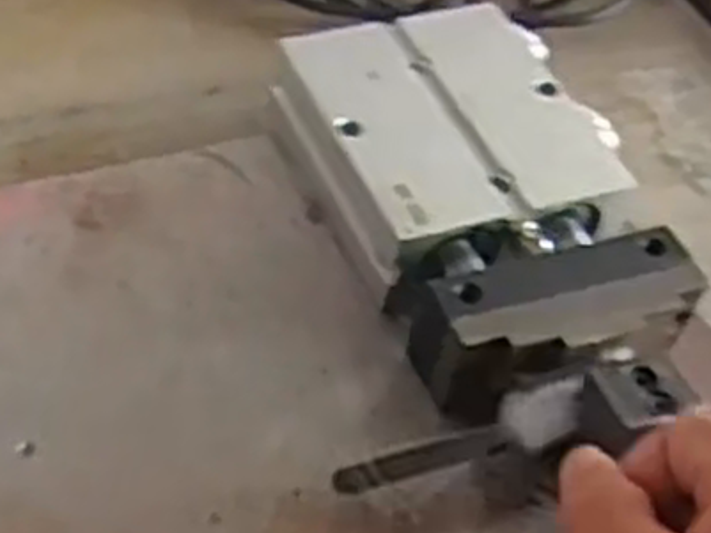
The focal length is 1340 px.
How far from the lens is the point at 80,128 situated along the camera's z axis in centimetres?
54.4

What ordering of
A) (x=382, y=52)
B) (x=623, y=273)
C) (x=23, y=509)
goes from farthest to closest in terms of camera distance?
(x=382, y=52), (x=623, y=273), (x=23, y=509)

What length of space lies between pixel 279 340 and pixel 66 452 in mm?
86

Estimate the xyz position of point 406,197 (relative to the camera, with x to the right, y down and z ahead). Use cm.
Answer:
(1.7, -2.4, 47.1)

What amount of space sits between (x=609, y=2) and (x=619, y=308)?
214 mm

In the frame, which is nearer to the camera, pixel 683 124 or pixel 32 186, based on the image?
pixel 32 186

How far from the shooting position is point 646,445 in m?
0.41

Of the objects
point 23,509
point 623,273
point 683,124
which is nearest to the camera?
point 23,509

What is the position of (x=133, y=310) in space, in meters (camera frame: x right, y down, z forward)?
(-0.078, 0.016, 0.472)

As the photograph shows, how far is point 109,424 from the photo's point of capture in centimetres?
43.8

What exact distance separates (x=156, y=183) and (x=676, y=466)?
220 millimetres

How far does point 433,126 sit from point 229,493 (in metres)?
0.16

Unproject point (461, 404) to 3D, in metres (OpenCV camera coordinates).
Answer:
(0.034, 0.045, 0.448)

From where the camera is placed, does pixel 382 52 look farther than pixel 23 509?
Yes

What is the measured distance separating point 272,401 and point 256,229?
7.7cm

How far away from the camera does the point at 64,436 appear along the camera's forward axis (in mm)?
431

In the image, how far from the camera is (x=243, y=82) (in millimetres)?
578

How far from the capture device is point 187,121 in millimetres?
557

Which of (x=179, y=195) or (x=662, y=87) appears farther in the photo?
(x=662, y=87)

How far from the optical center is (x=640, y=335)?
1.489 ft

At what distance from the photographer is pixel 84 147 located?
0.54 m

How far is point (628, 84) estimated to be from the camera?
2.034 feet

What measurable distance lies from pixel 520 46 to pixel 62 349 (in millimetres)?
220
